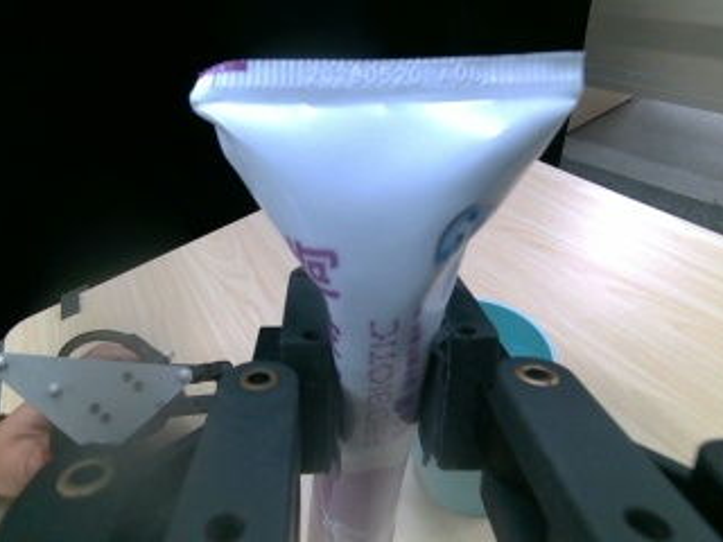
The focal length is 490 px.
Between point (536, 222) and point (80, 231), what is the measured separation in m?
0.730

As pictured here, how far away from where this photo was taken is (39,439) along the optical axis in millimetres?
255

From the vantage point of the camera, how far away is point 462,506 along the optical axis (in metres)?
0.278

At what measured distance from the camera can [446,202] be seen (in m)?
0.060

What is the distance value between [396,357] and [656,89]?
170.2 cm

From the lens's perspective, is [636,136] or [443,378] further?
[636,136]

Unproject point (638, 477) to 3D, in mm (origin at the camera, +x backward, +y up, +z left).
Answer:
(-54, -22, -29)

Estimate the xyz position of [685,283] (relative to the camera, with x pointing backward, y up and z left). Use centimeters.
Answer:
(-39.4, -1.0, -24.8)

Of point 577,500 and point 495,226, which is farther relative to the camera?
point 495,226

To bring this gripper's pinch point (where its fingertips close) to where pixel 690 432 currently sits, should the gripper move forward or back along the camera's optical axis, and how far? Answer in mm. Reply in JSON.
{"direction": "forward", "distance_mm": 192}

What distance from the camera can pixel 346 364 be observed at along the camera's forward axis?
7.8 centimetres

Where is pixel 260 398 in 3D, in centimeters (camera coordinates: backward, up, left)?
(-6.6, -1.7, 1.4)

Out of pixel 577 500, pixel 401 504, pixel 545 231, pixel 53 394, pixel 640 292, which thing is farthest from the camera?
pixel 545 231

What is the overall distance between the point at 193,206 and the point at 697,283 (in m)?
0.766

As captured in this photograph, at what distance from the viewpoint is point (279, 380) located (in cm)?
7.0

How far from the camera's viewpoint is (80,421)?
9.15 inches

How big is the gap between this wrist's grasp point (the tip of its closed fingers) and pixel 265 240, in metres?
0.447

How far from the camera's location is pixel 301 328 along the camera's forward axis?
0.265 feet

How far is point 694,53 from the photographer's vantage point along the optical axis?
4.386ft

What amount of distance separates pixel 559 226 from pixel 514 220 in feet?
0.136

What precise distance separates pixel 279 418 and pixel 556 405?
3.7 cm

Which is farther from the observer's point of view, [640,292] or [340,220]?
[640,292]

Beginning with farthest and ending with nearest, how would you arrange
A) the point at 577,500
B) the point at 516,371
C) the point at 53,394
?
the point at 53,394, the point at 516,371, the point at 577,500

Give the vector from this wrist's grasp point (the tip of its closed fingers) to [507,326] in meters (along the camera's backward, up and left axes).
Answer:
(-0.161, -0.024, -0.078)

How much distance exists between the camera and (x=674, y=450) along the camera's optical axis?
0.299 m

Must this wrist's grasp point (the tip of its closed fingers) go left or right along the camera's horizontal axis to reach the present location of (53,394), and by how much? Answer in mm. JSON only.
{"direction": "left", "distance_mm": 147}
